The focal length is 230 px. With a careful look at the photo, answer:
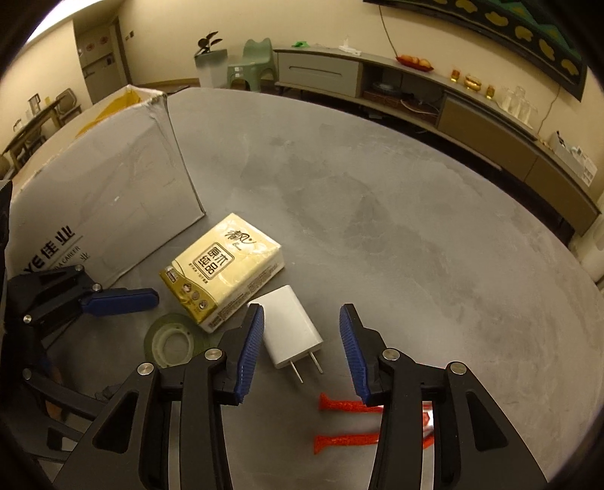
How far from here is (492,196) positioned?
0.757ft

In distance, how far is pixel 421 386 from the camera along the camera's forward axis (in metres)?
0.063

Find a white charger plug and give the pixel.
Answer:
(293,330)

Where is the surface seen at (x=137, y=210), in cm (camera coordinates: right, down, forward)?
(-12.2, -3.0, 14.4)

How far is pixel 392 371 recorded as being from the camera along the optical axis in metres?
0.070

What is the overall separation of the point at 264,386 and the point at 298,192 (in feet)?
0.564

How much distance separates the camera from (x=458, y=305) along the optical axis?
151 mm

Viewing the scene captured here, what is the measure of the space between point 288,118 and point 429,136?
126.6cm

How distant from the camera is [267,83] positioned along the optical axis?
1.591 meters

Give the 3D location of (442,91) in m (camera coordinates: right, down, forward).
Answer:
(0.757, -0.836, 0.840)

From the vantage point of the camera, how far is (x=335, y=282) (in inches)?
6.56

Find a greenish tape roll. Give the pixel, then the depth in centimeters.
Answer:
[172,340], 13.9 centimeters

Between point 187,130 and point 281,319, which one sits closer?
point 281,319

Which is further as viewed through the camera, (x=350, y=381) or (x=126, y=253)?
(x=126, y=253)

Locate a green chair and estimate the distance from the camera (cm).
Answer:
[253,62], 135.3 cm

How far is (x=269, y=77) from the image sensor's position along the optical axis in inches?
61.14

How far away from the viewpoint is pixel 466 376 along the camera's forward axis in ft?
0.193

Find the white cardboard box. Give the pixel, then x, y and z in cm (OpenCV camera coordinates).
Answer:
[106,196], at (-13.3, -3.7, 11.7)

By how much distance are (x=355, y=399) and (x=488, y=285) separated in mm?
155

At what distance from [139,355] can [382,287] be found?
19.0 cm

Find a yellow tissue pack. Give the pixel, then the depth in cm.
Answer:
(223, 274), 14.1 cm

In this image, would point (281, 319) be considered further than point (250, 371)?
Yes
